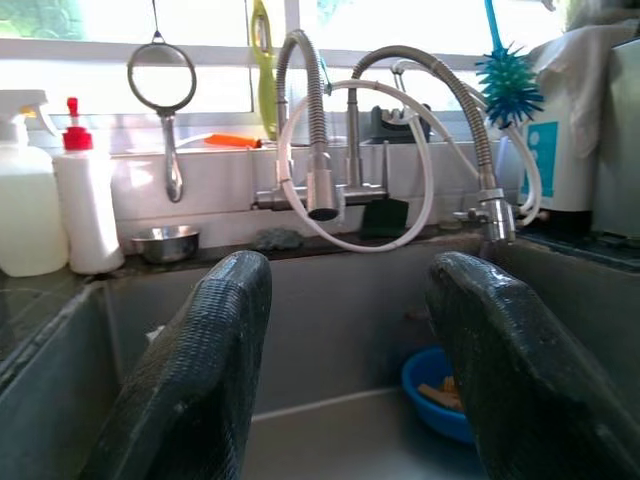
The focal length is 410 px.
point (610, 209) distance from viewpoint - 0.475 m
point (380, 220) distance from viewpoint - 0.578 m
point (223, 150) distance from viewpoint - 0.526 m
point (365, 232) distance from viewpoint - 0.568 m
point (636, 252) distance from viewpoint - 0.431 m
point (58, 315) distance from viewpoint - 0.330 m
